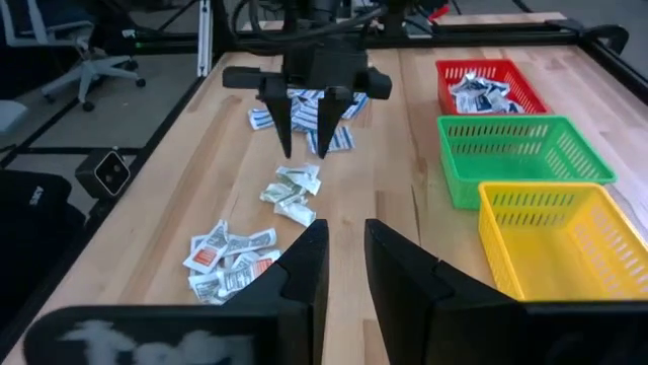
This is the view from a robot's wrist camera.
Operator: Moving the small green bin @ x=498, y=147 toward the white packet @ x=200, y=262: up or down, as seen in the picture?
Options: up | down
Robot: down
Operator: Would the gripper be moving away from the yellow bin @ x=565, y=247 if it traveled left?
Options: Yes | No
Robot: Yes
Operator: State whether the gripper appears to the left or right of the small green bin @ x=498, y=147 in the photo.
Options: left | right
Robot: left
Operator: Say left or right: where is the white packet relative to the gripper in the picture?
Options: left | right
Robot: left
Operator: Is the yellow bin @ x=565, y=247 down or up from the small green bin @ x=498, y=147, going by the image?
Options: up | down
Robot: down
